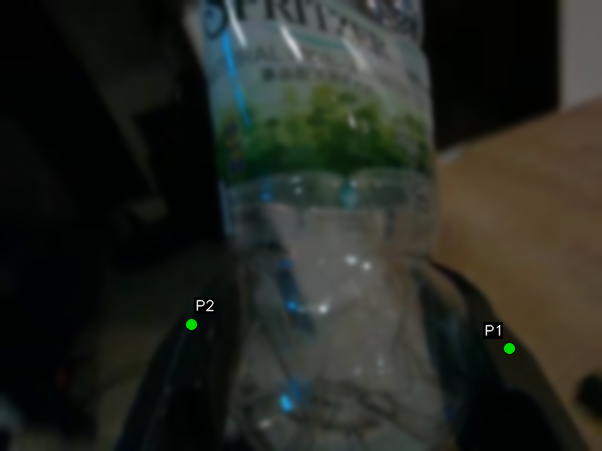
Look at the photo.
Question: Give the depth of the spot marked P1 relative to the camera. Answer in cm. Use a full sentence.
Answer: The depth of the spot marked P1 is 7.2 centimetres.

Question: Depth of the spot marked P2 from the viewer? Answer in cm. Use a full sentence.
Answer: In this image, the depth of the spot marked P2 is roughly 7.3 centimetres.

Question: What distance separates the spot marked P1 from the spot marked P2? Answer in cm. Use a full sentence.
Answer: Going straight from the spot marked P1 to the spot marked P2 covers 6.1 centimetres.

